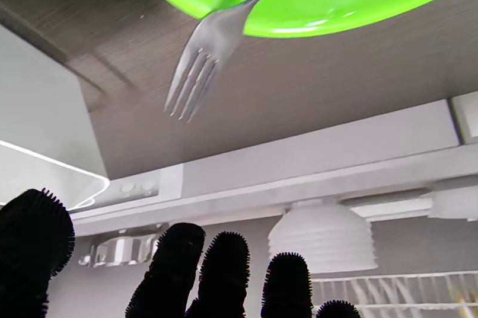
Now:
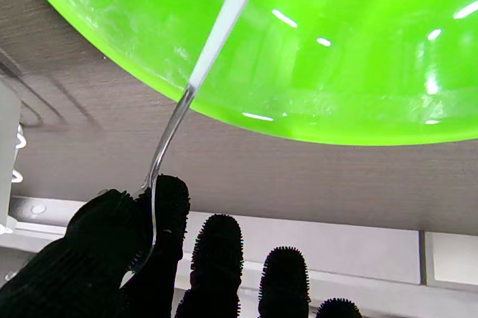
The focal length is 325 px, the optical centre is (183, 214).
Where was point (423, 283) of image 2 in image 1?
[461, 144]
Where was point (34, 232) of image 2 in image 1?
[90, 217]
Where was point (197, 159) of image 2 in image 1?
[229, 92]
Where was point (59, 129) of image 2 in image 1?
[100, 105]
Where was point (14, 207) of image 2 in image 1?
hidden
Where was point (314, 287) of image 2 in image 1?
[361, 179]
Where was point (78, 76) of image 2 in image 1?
[118, 43]
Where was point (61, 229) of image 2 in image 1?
[113, 207]
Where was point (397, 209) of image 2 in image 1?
[422, 82]
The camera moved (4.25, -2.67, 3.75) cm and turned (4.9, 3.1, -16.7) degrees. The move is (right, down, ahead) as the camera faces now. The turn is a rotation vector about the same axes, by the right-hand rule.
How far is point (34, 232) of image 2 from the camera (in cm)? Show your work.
Same point in image 1: (90, 217)
Lens distortion: small
Without the rotation = (90, 217) rotated by (-4.9, -3.1, 16.7) degrees = (70, 215)
Parallax in x = 70 - 34 = 36 px
Pixels from centre = 70 - 183 = -113 px
Depth = (focal length * move right - pixels from centre * move ahead) / parallax = (325 * 4.25 - (-113) * 3.75) / 36 = (1381.25 - (-423.75)) / 36 = 1805 / 36 = 50.1 cm
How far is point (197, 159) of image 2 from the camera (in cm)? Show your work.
Same point in image 1: (229, 92)
Lens distortion: small
Without the rotation = (229, 92) rotated by (-4.9, -3.1, 16.7) degrees = (238, 138)
Parallax in x = 238 - 197 = 41 px
Pixels from centre = 238 - 183 = 55 px
Depth = (focal length * move right - pixels from centre * move ahead) / parallax = (325 * 4.25 - 55 * 3.75) / 41 = (1381.25 - 206.25) / 41 = 1175 / 41 = 28.7 cm
